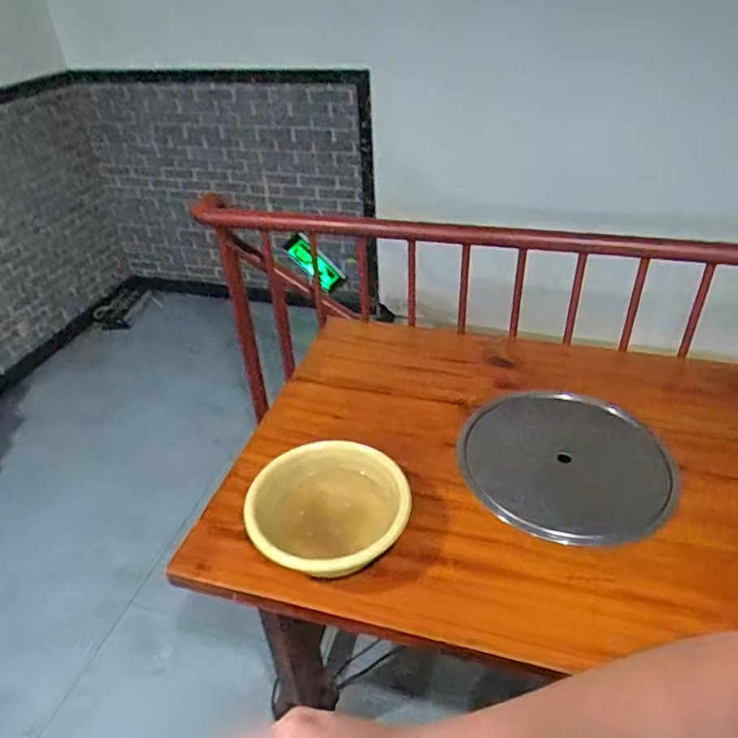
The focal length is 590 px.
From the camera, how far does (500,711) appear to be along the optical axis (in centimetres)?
36.4

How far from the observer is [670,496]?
1.083 meters

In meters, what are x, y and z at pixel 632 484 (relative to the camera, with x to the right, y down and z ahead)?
(0.493, 0.217, 1.102)

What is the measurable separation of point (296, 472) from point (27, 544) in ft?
6.026

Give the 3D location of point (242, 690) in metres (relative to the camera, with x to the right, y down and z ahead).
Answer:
(-0.323, 0.822, 1.508)

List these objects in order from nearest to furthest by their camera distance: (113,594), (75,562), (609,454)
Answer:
(609,454) → (113,594) → (75,562)

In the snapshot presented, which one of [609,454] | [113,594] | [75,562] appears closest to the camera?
[609,454]

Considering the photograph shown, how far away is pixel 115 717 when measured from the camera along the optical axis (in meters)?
1.604

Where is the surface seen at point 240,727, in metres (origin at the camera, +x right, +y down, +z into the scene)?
(-0.313, 0.870, 1.432)

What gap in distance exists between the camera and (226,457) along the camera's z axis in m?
2.400

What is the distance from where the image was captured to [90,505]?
236.7 centimetres

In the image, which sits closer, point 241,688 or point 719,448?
point 719,448

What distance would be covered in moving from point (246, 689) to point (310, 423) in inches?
29.67

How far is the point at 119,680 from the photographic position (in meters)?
1.699

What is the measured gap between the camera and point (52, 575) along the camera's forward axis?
2.140 m

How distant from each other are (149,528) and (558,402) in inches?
61.69

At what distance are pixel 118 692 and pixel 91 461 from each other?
111.6 cm

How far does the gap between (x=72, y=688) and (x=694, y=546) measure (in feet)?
5.523

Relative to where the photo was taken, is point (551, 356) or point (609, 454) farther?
point (551, 356)

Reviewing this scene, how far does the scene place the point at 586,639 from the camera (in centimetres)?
84.3

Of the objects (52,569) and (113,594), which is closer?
(113,594)

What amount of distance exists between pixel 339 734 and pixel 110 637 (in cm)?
180.1

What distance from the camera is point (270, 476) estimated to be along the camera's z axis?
3.346 feet
